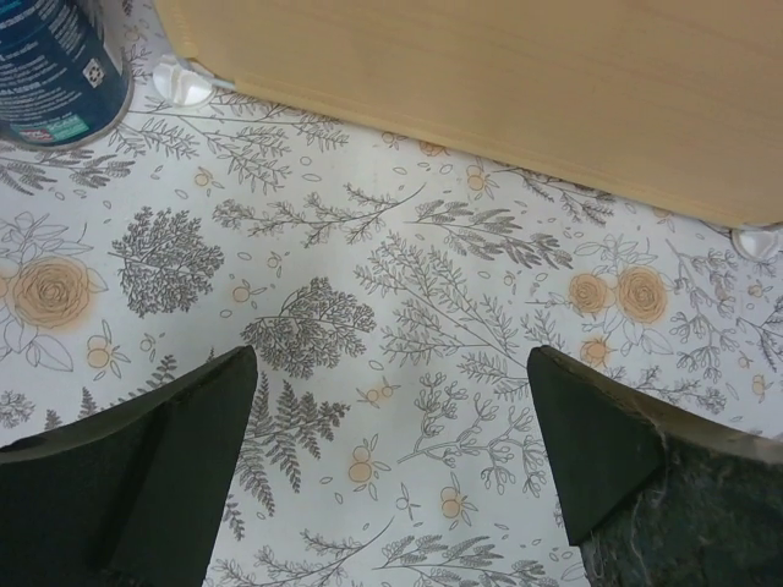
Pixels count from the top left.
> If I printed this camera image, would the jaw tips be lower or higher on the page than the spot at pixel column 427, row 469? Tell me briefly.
The jaw tips are higher in the camera image.
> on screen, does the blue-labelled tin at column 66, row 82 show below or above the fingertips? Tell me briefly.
In the shot, the blue-labelled tin at column 66, row 82 is above the fingertips.
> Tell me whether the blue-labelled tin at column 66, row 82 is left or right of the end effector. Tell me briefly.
Measured against the claw, the blue-labelled tin at column 66, row 82 lies left.
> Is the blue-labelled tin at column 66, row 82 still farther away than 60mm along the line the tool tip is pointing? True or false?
true
